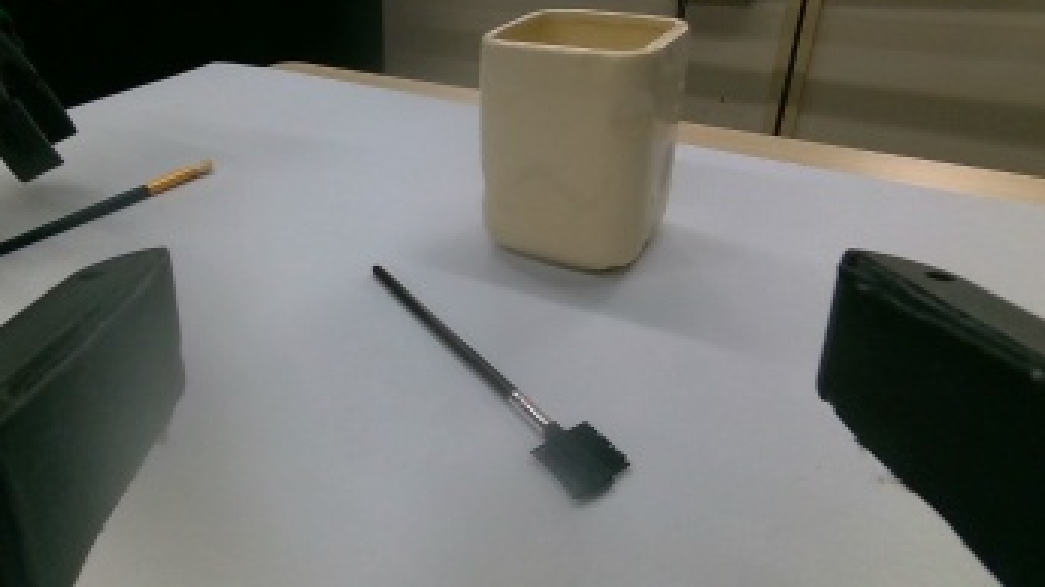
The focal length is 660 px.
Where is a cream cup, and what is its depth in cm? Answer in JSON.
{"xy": [577, 137], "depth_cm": 28.6}
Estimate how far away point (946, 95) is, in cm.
125.2
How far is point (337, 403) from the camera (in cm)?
25.4
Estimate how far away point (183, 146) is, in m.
0.503
